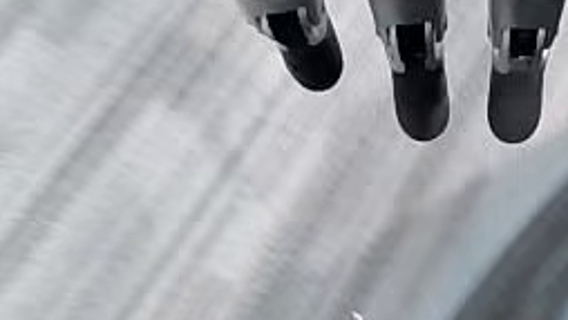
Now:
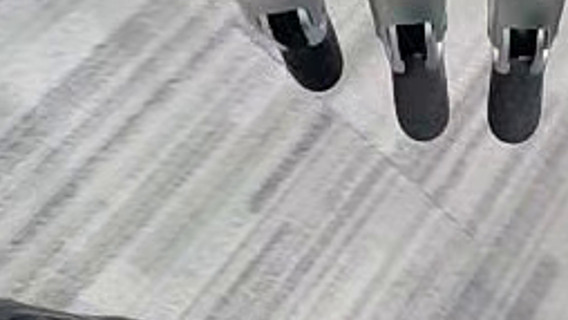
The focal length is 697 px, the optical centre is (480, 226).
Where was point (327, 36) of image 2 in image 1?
on the gripper
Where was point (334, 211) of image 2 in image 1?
hidden
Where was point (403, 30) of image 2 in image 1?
on the gripper
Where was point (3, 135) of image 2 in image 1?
out of view
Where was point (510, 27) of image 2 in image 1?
on the gripper
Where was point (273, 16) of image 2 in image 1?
on the gripper
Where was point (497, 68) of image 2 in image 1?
on the gripper
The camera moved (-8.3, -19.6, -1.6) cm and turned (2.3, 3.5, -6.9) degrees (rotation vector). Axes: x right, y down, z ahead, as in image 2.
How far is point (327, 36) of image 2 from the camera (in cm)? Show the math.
Match in image 1: it moves with the camera, so can't triangulate
Depth ≈ 15.0 cm
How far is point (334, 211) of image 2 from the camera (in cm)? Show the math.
Match in image 1: hidden, so can't triangulate
Depth ≈ 63.0 cm
